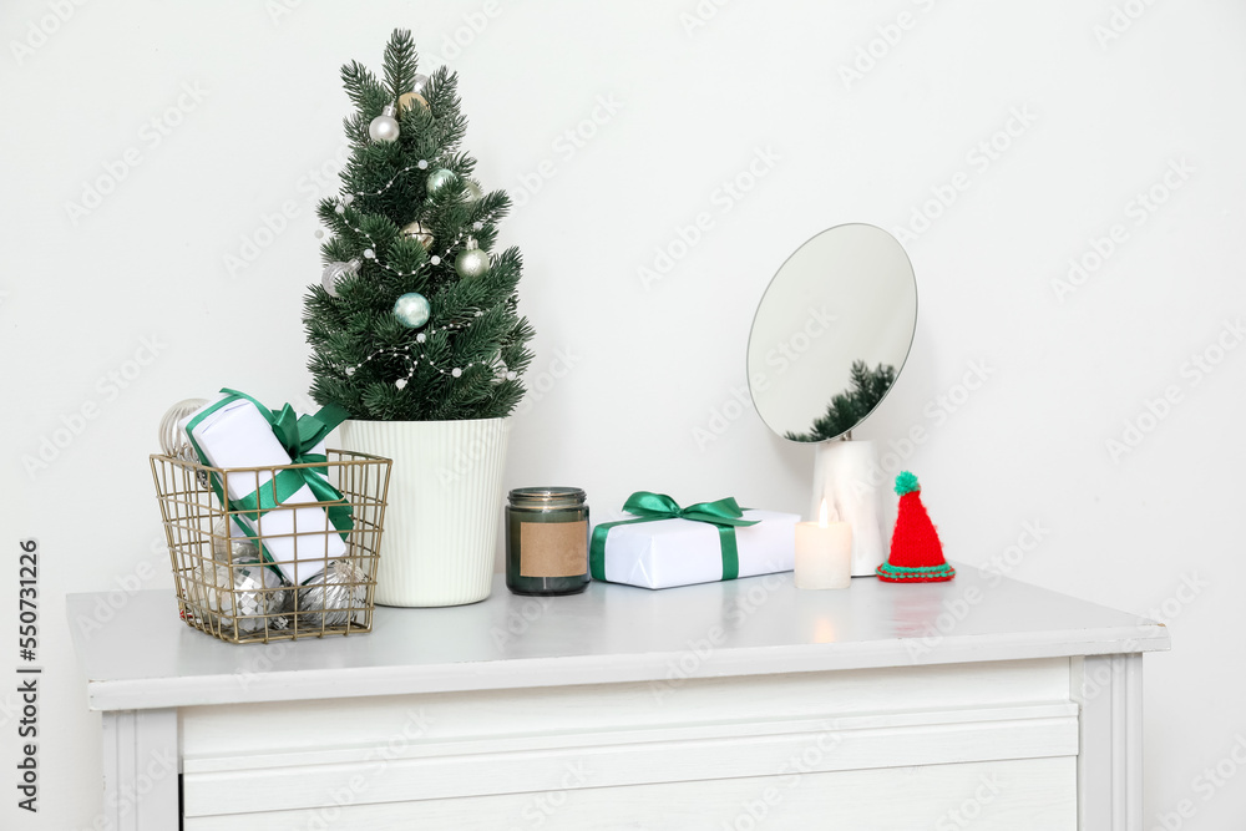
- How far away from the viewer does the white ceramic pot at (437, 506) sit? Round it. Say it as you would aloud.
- five feet
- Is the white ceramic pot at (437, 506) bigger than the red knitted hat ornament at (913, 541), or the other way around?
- the white ceramic pot
